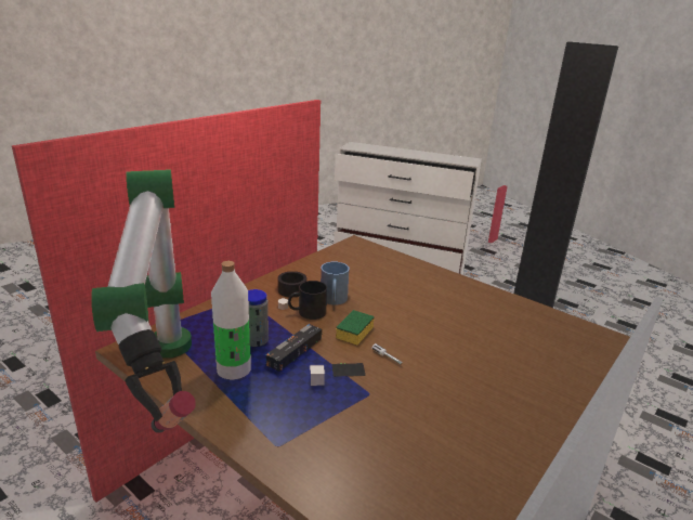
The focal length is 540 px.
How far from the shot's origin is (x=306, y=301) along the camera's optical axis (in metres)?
1.62

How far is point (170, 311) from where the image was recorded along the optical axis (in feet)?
4.62

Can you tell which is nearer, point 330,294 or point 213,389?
point 213,389

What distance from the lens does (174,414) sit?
93.8 centimetres

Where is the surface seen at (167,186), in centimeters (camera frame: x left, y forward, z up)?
(38.4, 114.6, 15.6)

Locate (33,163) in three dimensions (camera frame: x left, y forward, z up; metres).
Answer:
(0.812, 1.386, 0.251)

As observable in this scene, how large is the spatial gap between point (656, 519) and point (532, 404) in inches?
42.12

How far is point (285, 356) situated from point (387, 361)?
28.1cm

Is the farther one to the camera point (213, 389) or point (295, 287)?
point (295, 287)

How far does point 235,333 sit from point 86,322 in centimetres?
62.4

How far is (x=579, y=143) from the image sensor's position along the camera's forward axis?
8.740ft

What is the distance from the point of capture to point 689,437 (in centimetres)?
233.5

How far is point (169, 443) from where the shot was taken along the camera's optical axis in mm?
2095

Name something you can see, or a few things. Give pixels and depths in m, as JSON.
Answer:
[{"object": "jar", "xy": [258, 317], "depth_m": 1.459}, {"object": "mug", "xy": [311, 302], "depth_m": 1.621}, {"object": "block", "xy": [316, 375], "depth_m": 1.355}]

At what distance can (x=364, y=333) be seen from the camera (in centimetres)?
156.2

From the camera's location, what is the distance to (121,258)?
1.05 meters

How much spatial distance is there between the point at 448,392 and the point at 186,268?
1.02 m

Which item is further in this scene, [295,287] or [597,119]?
[597,119]
